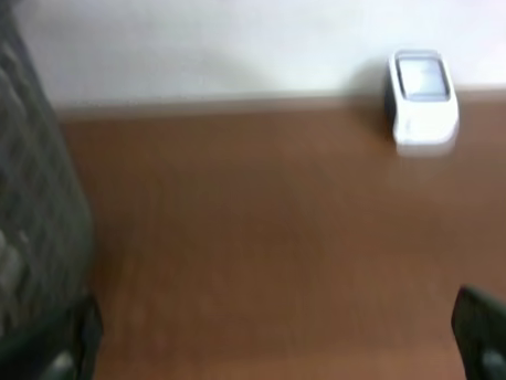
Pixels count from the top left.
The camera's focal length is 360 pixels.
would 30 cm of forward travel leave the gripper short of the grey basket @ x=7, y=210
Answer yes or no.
no
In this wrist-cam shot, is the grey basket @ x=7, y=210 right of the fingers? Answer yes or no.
no
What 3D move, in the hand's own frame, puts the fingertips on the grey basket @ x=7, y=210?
left 18.4 cm, down 5.1 cm, forward 13.6 cm
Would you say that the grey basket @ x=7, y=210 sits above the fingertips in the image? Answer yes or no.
yes
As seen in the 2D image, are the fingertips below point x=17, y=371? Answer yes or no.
no
